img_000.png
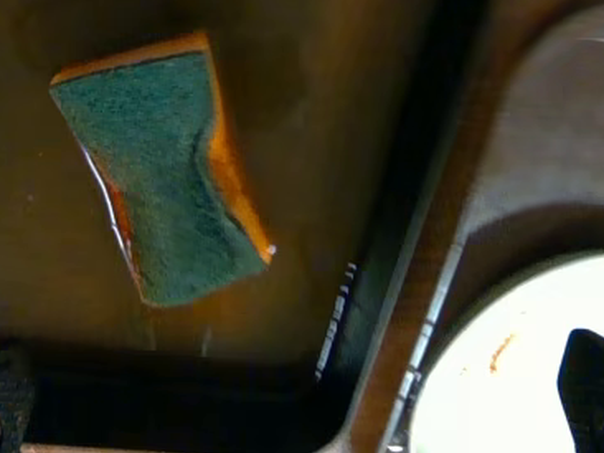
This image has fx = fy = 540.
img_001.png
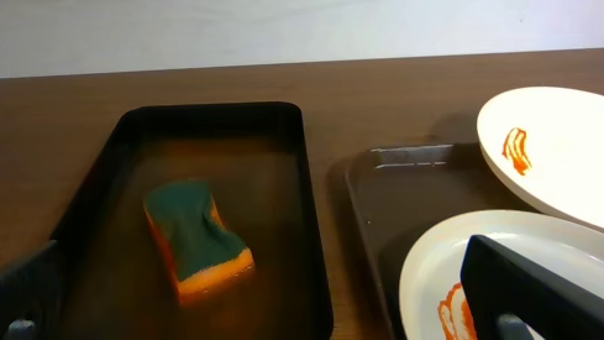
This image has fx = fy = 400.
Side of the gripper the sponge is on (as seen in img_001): left
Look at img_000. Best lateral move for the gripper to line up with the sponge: left.
